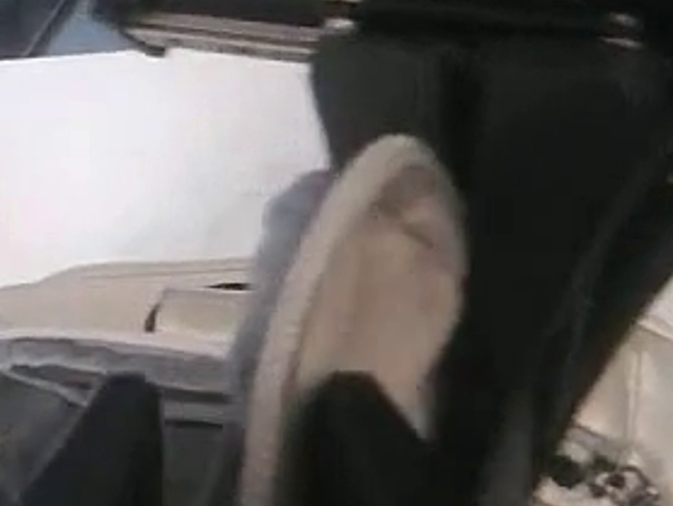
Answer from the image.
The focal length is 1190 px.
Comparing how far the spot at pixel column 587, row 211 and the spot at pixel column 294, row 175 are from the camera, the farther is the spot at pixel column 294, row 175.
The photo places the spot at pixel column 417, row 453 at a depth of 10.4cm.
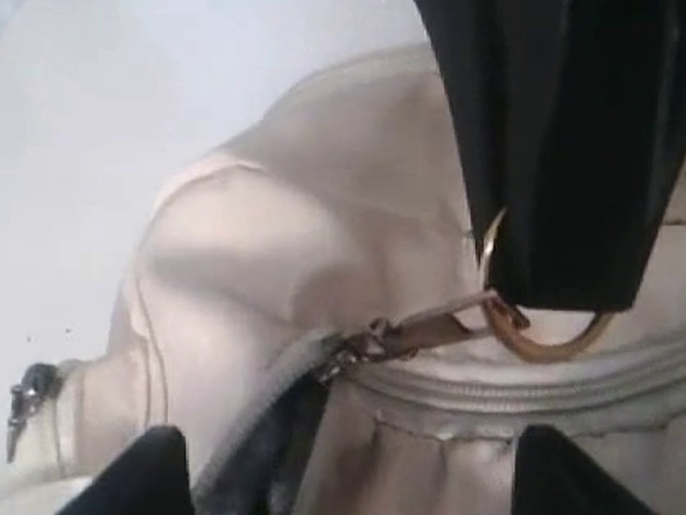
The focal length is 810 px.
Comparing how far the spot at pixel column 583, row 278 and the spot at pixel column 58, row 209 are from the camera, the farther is the spot at pixel column 58, row 209.
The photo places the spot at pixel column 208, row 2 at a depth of 62.3cm.
